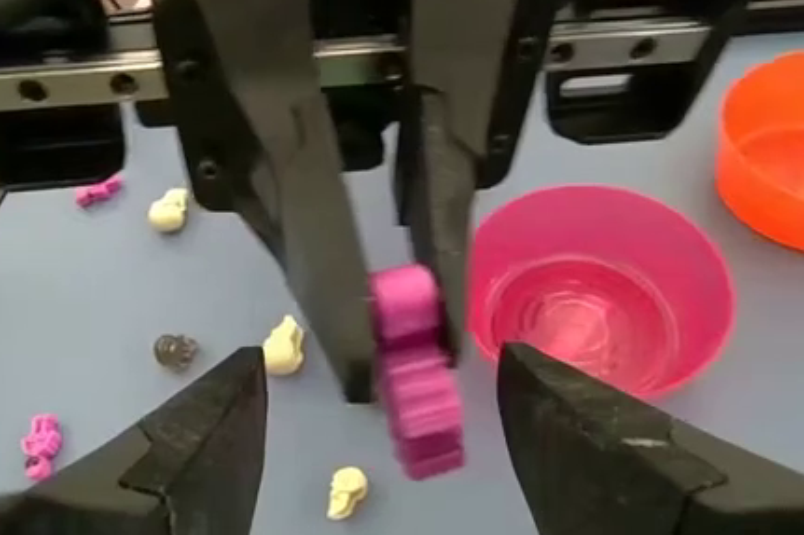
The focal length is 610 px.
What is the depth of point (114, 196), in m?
0.459
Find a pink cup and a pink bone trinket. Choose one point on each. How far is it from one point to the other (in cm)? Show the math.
Pink cup: at (601, 289), depth ≈ 32.1 cm
Pink bone trinket: at (411, 371), depth ≈ 9.8 cm
Offset in the image plane ≈ 13.4 cm
Depth offset = 32.1 - 9.8 = 22.3 cm
Distance = √(offset in the image plane² + depth offset²) = √(13.4² + 22.3²) = 26.0 cm
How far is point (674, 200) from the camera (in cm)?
34.7
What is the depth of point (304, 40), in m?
0.113
